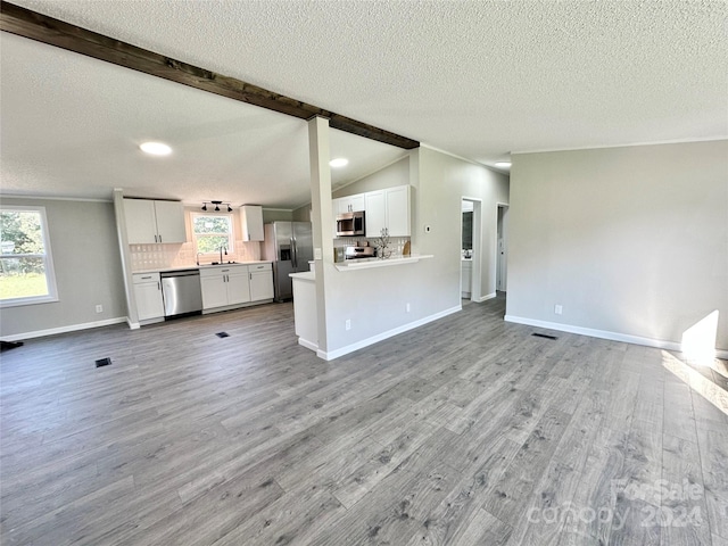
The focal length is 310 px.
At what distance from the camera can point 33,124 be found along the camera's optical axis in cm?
275

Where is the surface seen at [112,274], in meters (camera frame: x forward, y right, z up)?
(5.31, -4.35, -0.03)

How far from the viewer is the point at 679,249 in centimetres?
360

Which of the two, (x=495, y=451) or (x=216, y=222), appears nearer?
(x=495, y=451)

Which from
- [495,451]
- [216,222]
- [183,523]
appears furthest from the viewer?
[216,222]

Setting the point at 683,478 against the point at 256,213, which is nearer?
the point at 683,478

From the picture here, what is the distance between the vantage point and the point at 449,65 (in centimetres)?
224

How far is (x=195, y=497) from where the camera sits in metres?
1.71

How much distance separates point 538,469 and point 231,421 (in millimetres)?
2169

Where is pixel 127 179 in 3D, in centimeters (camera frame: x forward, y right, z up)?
(438, -336, 134)

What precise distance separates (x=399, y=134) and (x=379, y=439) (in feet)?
11.8

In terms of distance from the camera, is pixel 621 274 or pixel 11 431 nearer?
pixel 11 431

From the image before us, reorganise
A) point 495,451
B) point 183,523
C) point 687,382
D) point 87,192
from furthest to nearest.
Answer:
point 87,192
point 687,382
point 495,451
point 183,523

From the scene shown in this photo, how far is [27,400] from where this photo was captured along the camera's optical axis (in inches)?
110

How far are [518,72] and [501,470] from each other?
2748 mm

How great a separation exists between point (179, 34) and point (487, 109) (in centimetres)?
263

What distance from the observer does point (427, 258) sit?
4.79m

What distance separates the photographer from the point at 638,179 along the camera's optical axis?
12.3 ft

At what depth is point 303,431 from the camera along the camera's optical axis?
7.44 feet

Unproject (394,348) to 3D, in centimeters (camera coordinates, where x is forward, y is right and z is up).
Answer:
(383, 37, -94)

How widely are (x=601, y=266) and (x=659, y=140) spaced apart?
1.57m

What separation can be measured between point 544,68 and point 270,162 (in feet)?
11.4

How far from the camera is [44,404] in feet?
8.98
